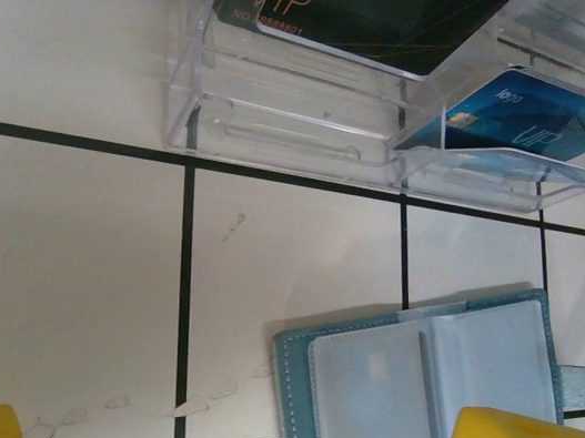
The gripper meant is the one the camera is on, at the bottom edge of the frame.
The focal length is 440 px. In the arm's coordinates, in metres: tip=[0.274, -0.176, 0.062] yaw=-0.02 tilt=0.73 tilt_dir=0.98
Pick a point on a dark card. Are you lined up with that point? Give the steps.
Dark card: pixel (364, 21)
Spot straight below the gripper: (161, 393)
Offset right in the image ≈ 0.050 m
Offset up in the image ≈ 0.118 m
Image right, in the arm's axes = (cos(yaw), sin(yaw)) = (cos(-0.02), sin(-0.02)) = (1.000, -0.020)
Image up, in the arm's axes = (-sin(yaw), cos(yaw)) = (0.020, 1.000)
Move = offset right · image right + offset up · image up = 0.050 · (1.000, -0.020) + 0.118 · (0.020, 1.000) = (0.052, 0.117) m
Goal = tip + move = (0.274, -0.176) + (0.052, 0.117) = (0.326, -0.059) m
Length of the move = √(0.052² + 0.117²) = 0.128 m
Lined up (within 0.02 m)? 0.128 ≥ 0.02, so no
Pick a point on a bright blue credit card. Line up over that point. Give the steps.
Bright blue credit card: pixel (508, 116)
Spot straight below the gripper: (161, 393)
Offset right in the image ≈ 0.122 m
Offset up in the image ≈ 0.101 m
Image right, in the arm's axes = (cos(yaw), sin(yaw)) = (cos(-0.02), sin(-0.02)) = (1.000, -0.020)
Image up, in the arm's axes = (-sin(yaw), cos(yaw)) = (0.020, 1.000)
Move = offset right · image right + offset up · image up = 0.122 · (1.000, -0.020) + 0.101 · (0.020, 1.000) = (0.124, 0.099) m
Goal = tip + move = (0.274, -0.176) + (0.124, 0.099) = (0.398, -0.077) m
Length of the move = √(0.124² + 0.099²) = 0.159 m
Lined up already (within 0.02 m)? 0.159 ≥ 0.02, so no
